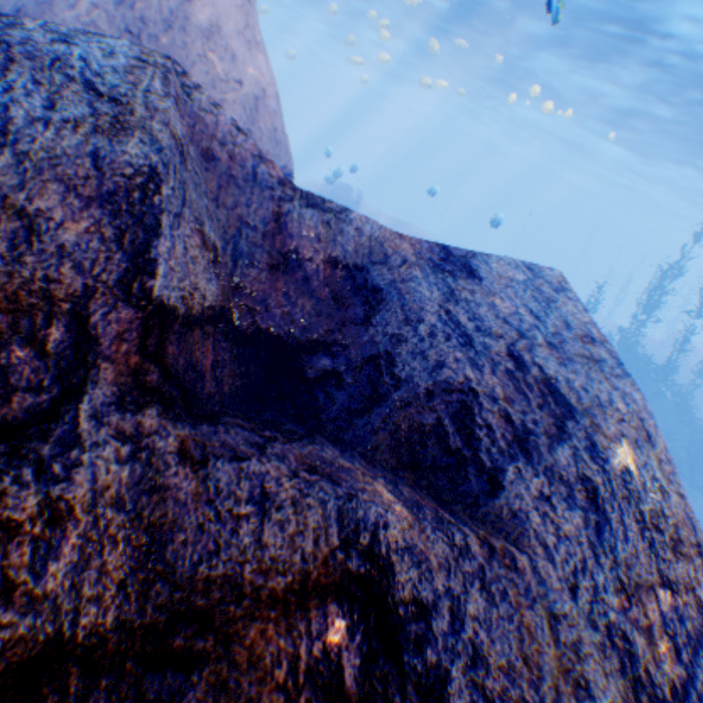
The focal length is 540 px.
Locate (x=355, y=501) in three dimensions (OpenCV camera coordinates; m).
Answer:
(0.03, 0.51, 1.92)

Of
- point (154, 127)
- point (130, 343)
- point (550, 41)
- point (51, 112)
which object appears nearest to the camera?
point (130, 343)

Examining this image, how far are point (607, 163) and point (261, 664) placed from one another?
48325 mm

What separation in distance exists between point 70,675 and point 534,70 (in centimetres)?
3022

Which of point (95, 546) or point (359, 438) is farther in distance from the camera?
point (359, 438)

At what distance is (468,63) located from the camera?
30.3 metres

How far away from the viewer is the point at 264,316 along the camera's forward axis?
2.83 metres

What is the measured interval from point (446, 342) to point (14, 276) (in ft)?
5.68

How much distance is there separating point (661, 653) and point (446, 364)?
1366 millimetres

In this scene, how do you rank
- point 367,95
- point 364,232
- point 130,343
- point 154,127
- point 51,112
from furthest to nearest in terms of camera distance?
point 367,95 → point 364,232 → point 154,127 → point 51,112 → point 130,343

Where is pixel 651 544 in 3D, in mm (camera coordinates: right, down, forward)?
(1233, 788, 2156)

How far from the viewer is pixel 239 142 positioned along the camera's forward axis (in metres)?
3.02

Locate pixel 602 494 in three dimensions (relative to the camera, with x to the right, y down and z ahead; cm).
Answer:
(104, 59, 218)

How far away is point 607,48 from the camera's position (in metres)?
18.8

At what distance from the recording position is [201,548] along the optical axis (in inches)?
66.8

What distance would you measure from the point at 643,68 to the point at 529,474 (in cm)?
2297

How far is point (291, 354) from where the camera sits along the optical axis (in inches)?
112

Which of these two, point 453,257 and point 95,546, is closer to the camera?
point 95,546

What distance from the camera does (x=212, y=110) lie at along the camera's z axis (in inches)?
117

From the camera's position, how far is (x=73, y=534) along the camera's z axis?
1.55 meters

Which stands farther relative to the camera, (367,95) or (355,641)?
(367,95)

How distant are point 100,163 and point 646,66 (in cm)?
2298

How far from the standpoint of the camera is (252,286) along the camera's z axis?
2839 millimetres
